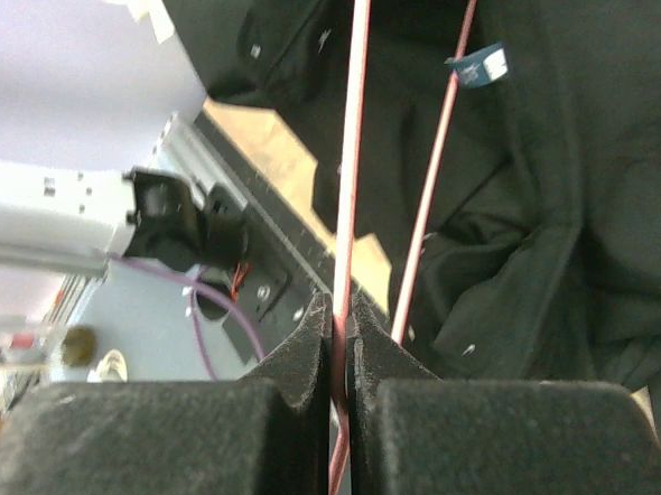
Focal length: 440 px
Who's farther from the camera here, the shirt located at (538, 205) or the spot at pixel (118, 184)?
The spot at pixel (118, 184).
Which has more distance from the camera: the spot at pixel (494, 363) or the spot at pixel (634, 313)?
The spot at pixel (494, 363).
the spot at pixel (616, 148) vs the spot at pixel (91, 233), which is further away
The spot at pixel (91, 233).
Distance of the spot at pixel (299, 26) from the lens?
Roughly 22.6 centimeters.
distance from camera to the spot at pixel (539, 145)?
Roughly 22.4 centimeters.
